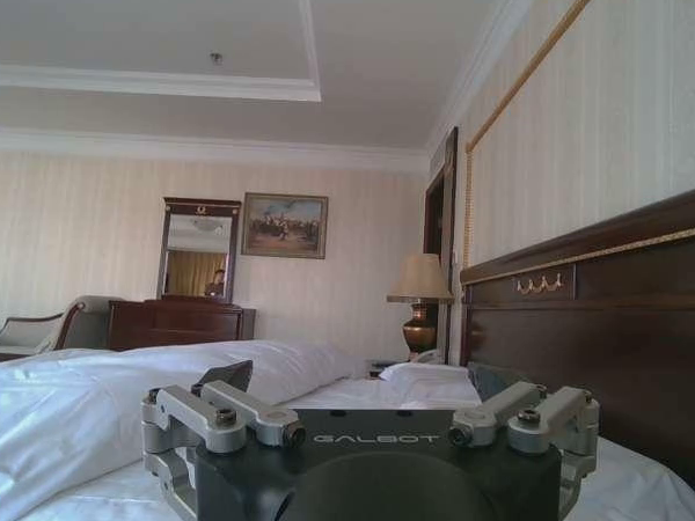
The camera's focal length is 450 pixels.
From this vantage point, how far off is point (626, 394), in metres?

1.0

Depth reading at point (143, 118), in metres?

3.9

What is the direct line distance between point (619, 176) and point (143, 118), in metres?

3.8

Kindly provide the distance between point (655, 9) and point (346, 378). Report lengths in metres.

1.8

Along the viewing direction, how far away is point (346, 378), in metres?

2.2

